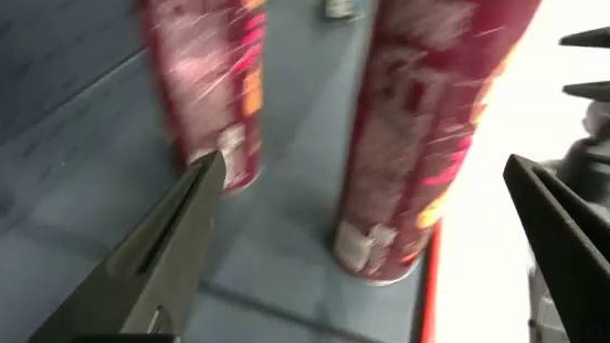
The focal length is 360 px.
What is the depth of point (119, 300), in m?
0.070
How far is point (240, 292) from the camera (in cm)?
24.3
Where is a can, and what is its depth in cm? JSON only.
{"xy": [203, 9], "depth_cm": 19.6}
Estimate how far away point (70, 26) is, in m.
0.264
